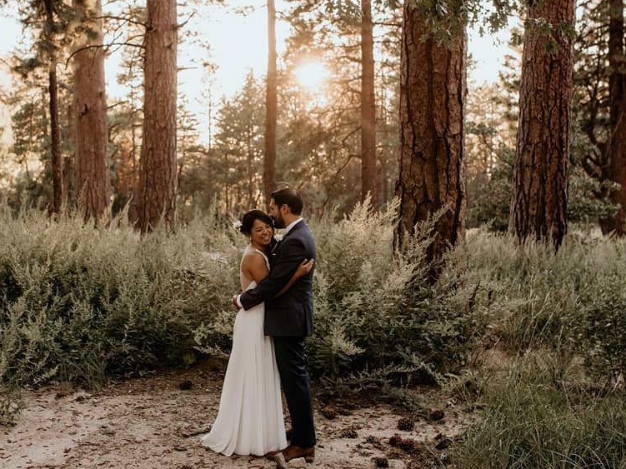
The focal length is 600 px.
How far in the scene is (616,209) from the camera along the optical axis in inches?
559

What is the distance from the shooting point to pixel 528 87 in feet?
31.7

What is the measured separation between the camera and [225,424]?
440 cm

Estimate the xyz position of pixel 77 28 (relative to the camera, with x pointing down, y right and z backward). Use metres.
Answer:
(-4.05, -4.62, -11.29)

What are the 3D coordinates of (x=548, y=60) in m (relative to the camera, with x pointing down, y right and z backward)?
(-2.68, 3.59, -9.45)

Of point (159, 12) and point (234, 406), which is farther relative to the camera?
point (159, 12)

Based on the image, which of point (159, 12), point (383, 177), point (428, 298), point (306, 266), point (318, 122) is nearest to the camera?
point (306, 266)

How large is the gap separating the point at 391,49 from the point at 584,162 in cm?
725

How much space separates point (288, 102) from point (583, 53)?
19.9 m

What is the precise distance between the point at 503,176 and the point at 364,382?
10.1 meters

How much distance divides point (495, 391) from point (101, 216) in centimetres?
990

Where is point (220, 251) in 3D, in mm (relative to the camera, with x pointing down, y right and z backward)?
(202, -1075, -6890)

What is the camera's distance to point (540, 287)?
7575 mm

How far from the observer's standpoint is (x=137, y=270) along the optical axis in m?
6.97

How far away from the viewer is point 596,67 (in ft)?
61.8

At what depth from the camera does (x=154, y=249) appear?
24.1 ft

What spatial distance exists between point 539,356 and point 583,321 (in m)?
0.56

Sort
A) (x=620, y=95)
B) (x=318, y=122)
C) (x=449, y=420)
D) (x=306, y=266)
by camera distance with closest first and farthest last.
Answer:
(x=306, y=266) < (x=449, y=420) < (x=620, y=95) < (x=318, y=122)

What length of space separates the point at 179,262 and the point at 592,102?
16722 millimetres

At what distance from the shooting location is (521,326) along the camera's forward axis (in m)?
6.88

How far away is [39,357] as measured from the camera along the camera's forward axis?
584cm

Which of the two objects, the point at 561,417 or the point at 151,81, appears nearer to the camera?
the point at 561,417

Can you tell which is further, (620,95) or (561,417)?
(620,95)
